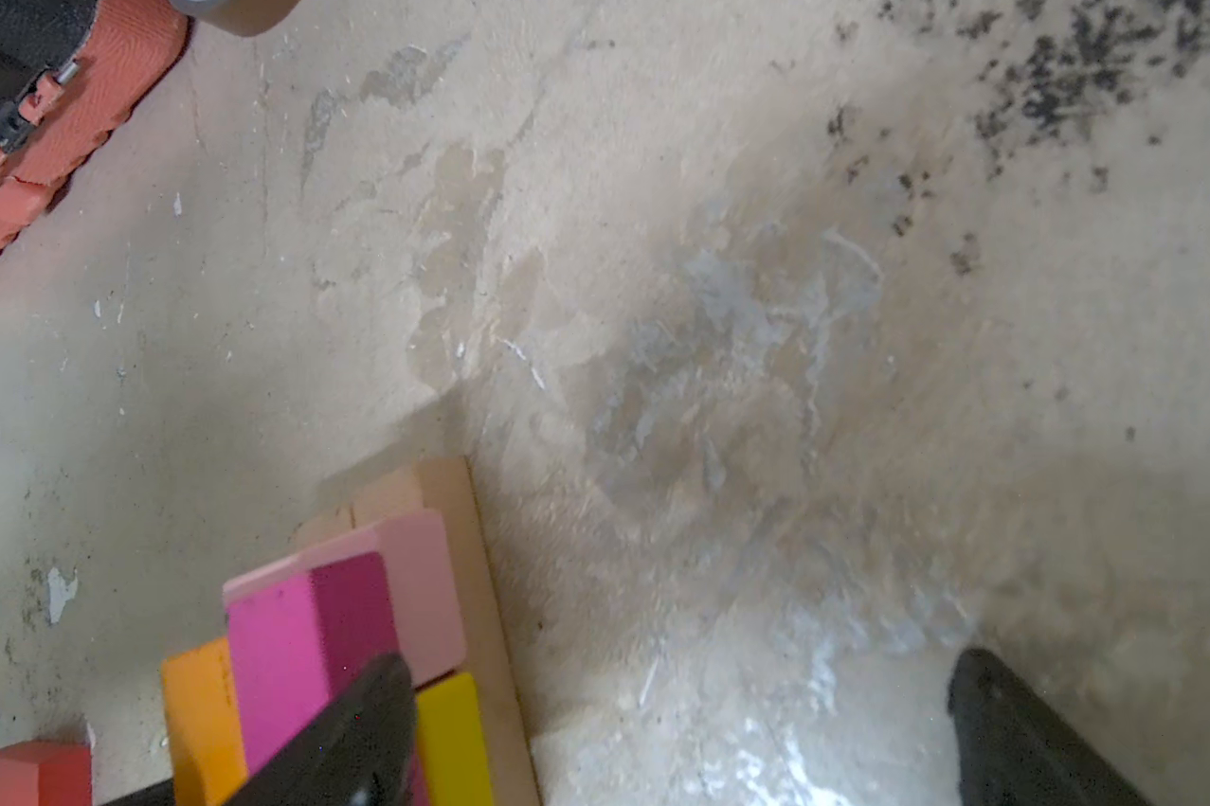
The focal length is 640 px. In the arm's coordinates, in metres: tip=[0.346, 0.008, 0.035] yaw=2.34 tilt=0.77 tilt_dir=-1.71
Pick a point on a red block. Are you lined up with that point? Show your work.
Red block: pixel (34, 790)
Where the gripper would land if lowered vertically: (745, 637)
Gap right in the image ~ -0.272 m
Gap up in the image ~ -0.089 m
Image right, in the arm's axes = (cos(yaw), sin(yaw)) = (cos(2.34), sin(2.34)) = (-0.696, 0.718)
Image up, in the arm's axes = (-sin(yaw), cos(yaw)) = (-0.718, -0.696)
Move = gap right * image right + gap up * image up = -0.272 * (-0.696, 0.718) + (-0.089) * (-0.718, -0.696) = (0.253, -0.133) m
New position = tip + move = (0.346, 0.008) + (0.253, -0.133) = (0.599, -0.125) m
Length of the move = sqrt(0.253**2 + (-0.133)**2) = 0.286 m
Lined up (within 0.02 m)? 0.286 >= 0.02, so no
